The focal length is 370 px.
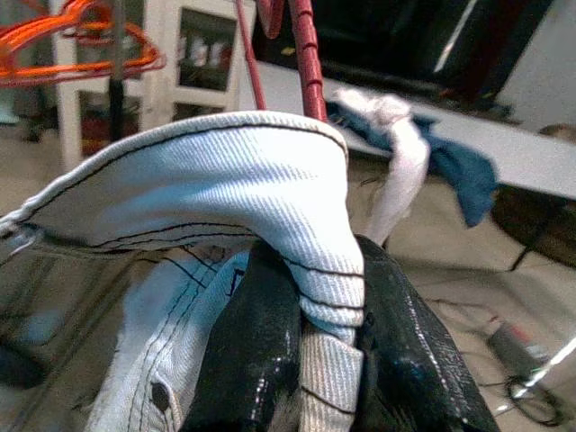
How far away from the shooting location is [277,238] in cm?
6.6

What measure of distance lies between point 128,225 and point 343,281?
6.2cm

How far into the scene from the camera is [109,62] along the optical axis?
25.31 inches

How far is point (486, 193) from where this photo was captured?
0.826 m

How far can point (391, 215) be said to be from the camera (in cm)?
82.4

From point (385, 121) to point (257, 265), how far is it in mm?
850

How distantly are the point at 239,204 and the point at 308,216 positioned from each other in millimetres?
13

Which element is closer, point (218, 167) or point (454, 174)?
point (218, 167)

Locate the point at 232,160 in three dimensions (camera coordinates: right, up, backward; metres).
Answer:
(-0.010, 0.010, -0.067)

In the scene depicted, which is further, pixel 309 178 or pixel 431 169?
pixel 431 169

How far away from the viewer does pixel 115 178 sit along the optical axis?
0.084 metres

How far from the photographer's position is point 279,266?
67mm

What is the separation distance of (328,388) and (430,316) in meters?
0.022

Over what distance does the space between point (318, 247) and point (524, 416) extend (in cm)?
142.5

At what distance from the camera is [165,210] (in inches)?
3.29

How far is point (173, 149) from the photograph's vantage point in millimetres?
71

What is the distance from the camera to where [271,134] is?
0.065 m

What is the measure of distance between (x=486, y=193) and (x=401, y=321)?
2.899 feet

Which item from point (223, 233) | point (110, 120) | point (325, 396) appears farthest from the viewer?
point (110, 120)

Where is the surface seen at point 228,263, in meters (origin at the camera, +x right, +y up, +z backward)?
(-0.016, -0.014, -0.096)

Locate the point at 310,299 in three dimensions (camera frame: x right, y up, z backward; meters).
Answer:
(0.004, -0.015, -0.064)

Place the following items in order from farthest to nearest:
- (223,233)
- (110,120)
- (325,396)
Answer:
(110,120), (223,233), (325,396)
